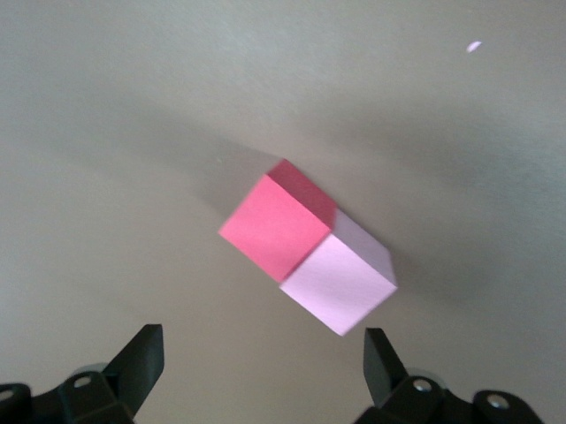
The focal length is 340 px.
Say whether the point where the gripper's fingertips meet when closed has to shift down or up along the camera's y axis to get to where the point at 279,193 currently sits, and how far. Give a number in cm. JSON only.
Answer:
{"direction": "up", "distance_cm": 7.7}

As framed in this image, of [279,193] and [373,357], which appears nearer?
[373,357]

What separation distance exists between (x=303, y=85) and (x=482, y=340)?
27.2 cm

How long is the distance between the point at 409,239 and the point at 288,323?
14.2 cm

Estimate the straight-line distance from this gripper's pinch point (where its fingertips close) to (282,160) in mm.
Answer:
157

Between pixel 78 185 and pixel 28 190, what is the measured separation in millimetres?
60

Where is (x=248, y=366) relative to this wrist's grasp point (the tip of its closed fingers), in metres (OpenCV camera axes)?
(-0.029, 0.099, 0.202)

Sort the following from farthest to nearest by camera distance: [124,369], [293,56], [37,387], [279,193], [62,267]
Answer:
1. [37,387]
2. [62,267]
3. [293,56]
4. [279,193]
5. [124,369]

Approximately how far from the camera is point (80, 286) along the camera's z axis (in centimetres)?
37.3

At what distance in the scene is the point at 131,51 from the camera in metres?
0.280

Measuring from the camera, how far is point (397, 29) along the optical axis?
0.791 feet

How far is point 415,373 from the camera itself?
0.375 ft

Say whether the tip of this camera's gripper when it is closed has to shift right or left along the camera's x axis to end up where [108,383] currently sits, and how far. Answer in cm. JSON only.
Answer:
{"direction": "left", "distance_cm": 4.5}

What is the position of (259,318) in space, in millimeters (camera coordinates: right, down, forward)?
(-26, 103, 344)

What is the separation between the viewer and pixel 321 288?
249 millimetres

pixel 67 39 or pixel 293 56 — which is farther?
pixel 67 39

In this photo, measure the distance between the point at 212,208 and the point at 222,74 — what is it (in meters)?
0.115

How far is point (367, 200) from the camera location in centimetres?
28.5

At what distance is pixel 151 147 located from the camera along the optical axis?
0.998 feet

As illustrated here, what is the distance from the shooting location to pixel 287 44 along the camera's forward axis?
0.257 m

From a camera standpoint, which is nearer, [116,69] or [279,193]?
[279,193]

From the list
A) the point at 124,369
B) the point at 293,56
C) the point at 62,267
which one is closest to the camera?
the point at 124,369

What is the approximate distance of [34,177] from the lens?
33.7 centimetres

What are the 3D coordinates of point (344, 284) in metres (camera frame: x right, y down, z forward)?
(0.042, 0.049, 0.245)

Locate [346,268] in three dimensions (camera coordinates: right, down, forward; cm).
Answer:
(4.2, 3.7, 24.0)

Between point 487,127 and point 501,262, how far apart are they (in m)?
0.112

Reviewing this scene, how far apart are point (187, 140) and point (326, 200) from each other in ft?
0.428
